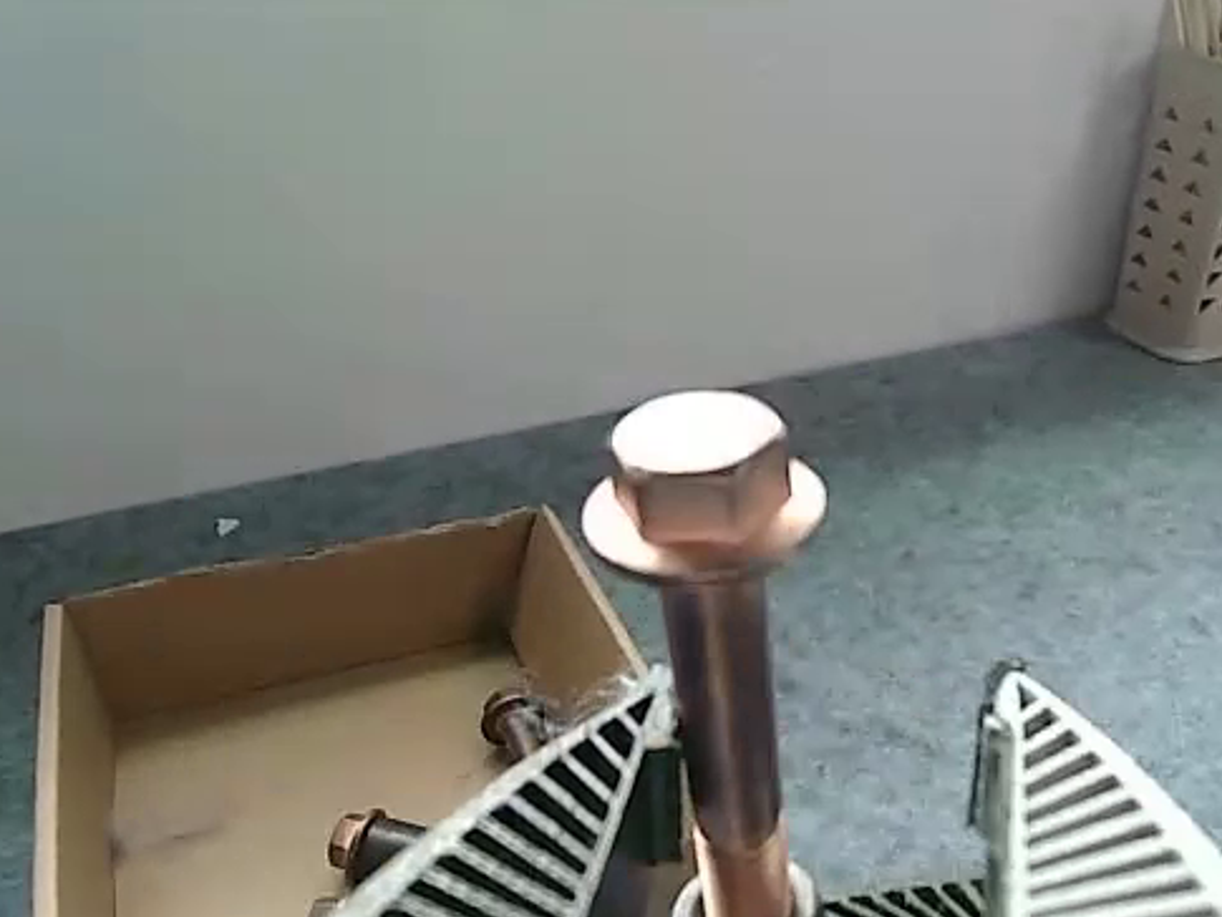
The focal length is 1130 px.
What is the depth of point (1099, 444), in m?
0.557
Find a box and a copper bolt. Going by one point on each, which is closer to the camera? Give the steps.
Box: at (230, 706), depth ≈ 36.9 cm
Copper bolt: at (706, 500), depth ≈ 8.8 cm
Compare the depths: 8.8 < 36.9
Closer: copper bolt
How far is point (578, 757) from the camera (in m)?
0.114
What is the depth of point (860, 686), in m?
0.398
